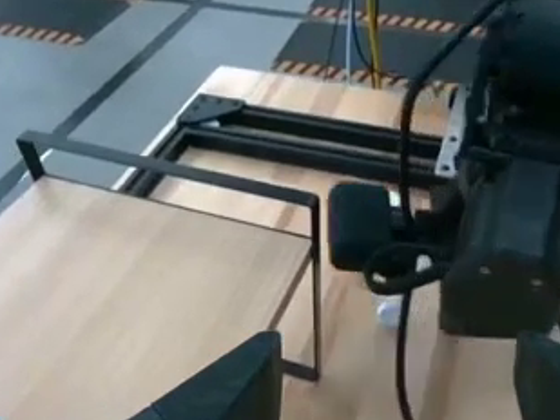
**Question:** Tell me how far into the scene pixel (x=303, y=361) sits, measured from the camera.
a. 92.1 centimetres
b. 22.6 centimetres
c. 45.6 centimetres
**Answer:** c.

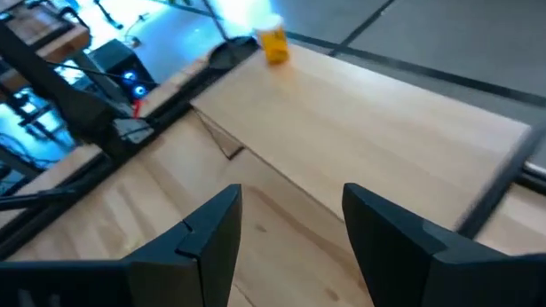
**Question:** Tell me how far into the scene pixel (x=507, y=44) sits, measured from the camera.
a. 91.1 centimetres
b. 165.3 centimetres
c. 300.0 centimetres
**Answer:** b.

